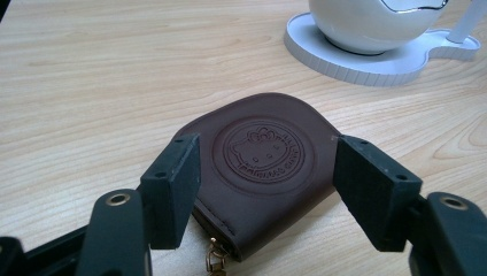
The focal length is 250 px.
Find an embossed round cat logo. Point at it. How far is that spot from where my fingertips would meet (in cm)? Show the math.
Where the fingertips would meet: pixel (264, 154), depth ≈ 11.4 cm
Embossed round cat logo: pixel (262, 146), depth ≈ 15.1 cm
Forward = object depth − fingertip depth = 15.1 − 11.4 = 3.7 cm
Right of the fingertips ≈ 0.2 cm
Down from the fingertips ≈ -0.2 cm
Distance = √(forward² + right² + down²) = √(3.7² + 0.2² + (-0.2)²) = 3.7 cm
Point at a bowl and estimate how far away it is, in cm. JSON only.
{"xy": [368, 27], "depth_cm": 23.3}
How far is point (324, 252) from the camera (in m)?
0.138
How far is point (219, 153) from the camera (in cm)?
14.6
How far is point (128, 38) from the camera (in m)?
0.284
